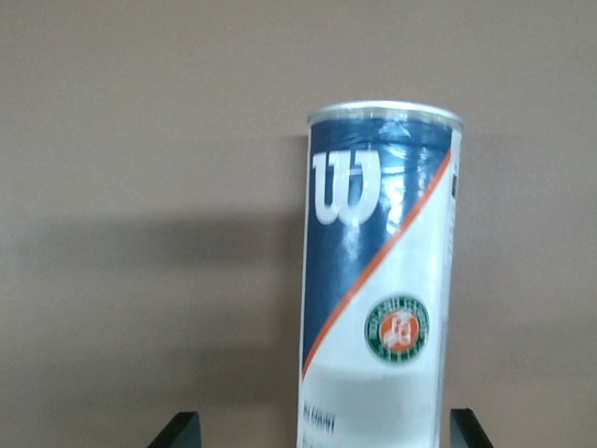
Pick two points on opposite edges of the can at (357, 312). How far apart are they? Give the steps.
Actual span ≈ 6.5 cm
Edge pixels: (302, 311), (447, 316)
Span in the image = √((447 − 302)² + (316 − 311)²) = 145 px
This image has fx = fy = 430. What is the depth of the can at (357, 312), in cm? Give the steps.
Depth = focal length × actual span / span in the image = 430 × 6.5 / 145 = 19.3 cm
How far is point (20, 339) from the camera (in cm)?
24.4
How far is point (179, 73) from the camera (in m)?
0.237
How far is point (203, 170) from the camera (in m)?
0.242
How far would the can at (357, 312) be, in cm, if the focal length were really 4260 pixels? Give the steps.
Depth = focal length × actual span / span in the image = 4260 × 6.5 / 145 = 191.0 cm
